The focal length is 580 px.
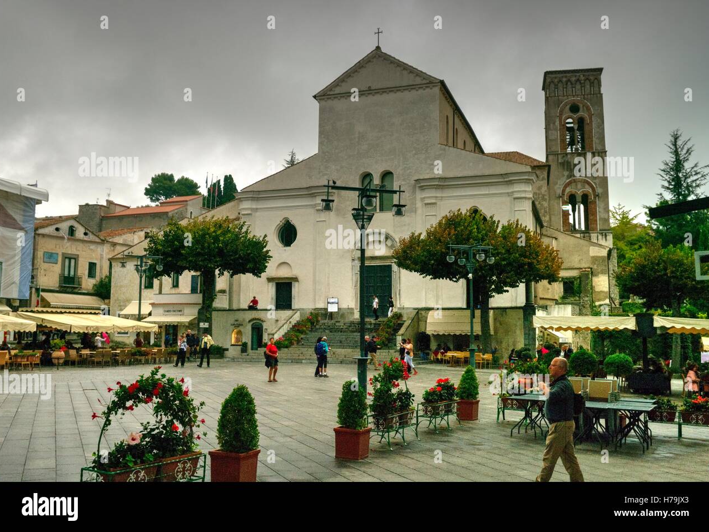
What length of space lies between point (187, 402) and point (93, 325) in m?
20.8

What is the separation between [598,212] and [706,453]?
4313 centimetres

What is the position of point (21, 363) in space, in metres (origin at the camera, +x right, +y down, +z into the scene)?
(-13.07, 3.83, 22.93)

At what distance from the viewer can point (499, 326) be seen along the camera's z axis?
3049cm

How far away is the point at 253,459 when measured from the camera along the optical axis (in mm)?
6893

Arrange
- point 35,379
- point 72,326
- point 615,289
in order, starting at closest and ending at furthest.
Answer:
point 35,379 → point 72,326 → point 615,289

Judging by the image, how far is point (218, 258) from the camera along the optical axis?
107ft

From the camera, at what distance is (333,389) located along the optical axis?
1784 cm

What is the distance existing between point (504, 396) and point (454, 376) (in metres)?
11.3

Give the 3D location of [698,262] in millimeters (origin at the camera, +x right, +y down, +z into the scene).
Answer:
(3142, -28, 5316)

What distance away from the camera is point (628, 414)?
10649 millimetres

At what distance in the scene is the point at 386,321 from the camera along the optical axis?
3195 centimetres

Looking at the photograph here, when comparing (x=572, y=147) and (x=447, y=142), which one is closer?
(x=447, y=142)

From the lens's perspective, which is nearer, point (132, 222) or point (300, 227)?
point (300, 227)

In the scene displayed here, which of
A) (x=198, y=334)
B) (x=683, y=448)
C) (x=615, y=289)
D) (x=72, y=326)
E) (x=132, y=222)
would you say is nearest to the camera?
(x=683, y=448)

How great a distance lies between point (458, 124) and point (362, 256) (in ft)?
105

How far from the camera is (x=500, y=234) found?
27.8 m

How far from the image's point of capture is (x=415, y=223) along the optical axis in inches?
1402

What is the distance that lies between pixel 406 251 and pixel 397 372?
64.7 feet

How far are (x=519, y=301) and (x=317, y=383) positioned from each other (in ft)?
55.2

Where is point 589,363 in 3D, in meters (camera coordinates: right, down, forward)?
(7.13, 2.96, 17.66)

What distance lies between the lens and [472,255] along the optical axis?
983 inches

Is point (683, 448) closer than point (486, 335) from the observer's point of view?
Yes
